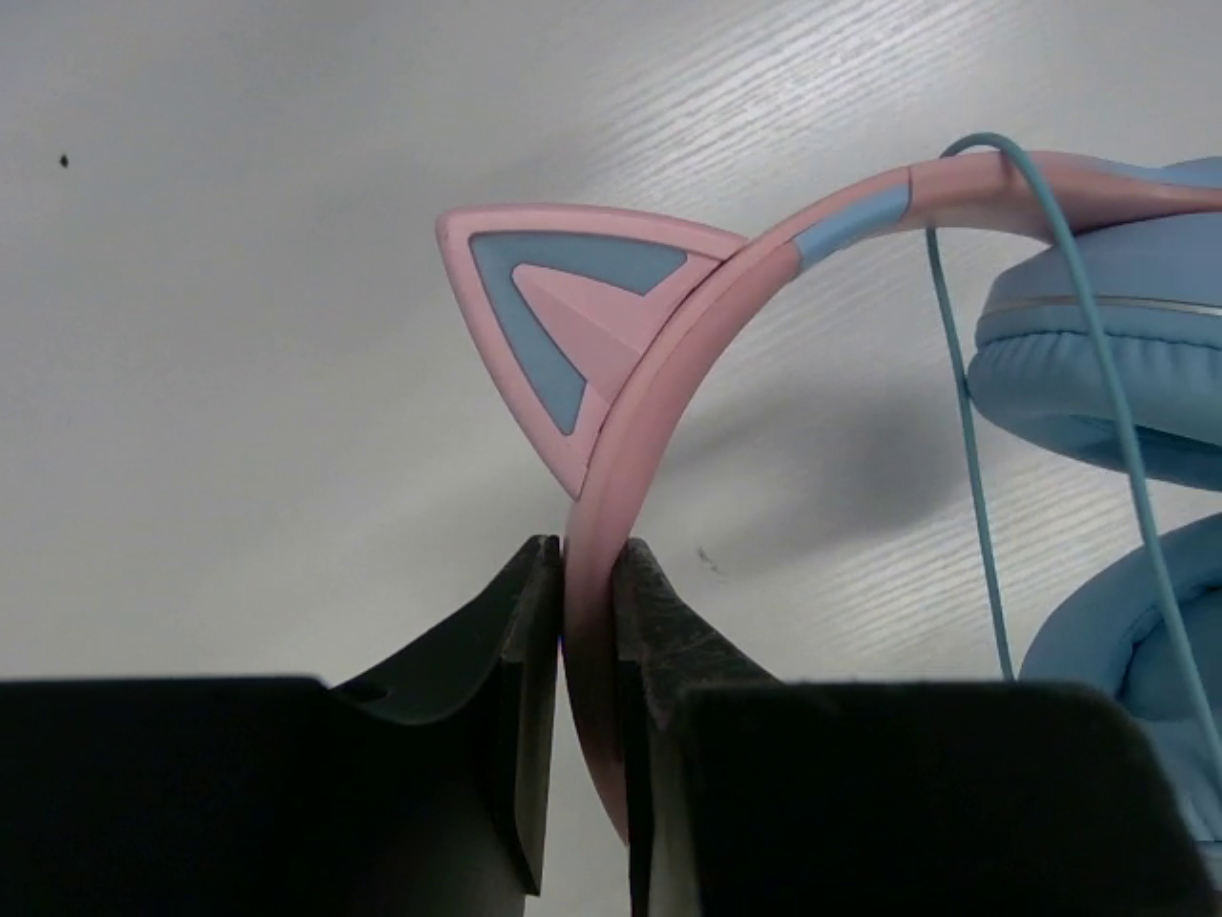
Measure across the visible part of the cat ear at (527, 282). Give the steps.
Physical size ~ 4.1 cm
Opposite edges: (437, 223), (640, 356)
Size in the image = sqrt((640 - 437)**2 + (356 - 223)**2) = 243 px
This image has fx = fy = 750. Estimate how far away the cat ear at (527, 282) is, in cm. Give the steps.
Depth = focal length * physical size / size in the image = 750 * 4.1 / 243 = 12.7 cm
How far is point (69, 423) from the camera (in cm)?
30.3
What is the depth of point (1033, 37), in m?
0.255
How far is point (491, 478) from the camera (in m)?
0.293
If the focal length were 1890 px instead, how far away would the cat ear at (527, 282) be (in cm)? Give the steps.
Depth = focal length * physical size / size in the image = 1890 * 4.1 / 243 = 31.9 cm
